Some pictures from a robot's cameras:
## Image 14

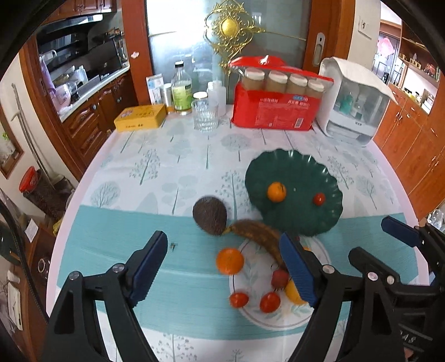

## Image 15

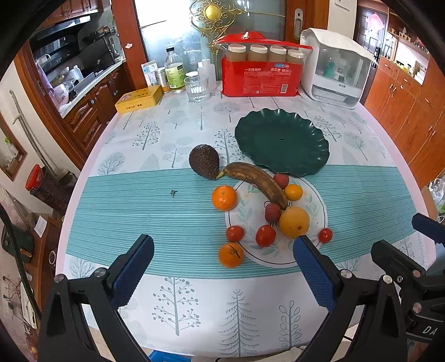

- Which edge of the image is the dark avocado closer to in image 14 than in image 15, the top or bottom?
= bottom
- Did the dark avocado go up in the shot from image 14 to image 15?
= yes
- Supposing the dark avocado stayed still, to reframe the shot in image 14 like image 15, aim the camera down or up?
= down
